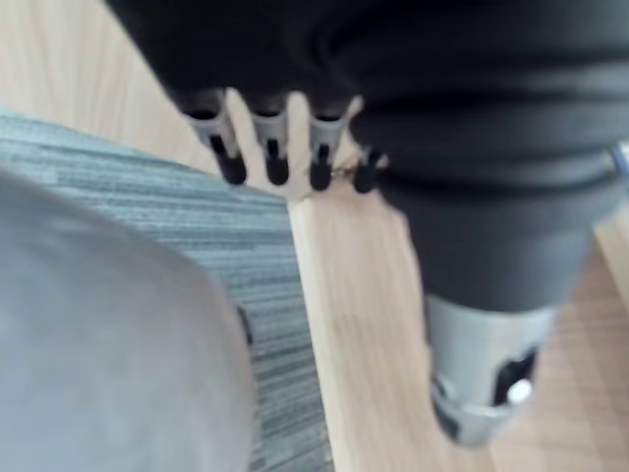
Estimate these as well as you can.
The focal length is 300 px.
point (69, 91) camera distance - 32.5 cm
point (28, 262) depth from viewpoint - 6.3 cm
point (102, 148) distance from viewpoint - 45.1 cm
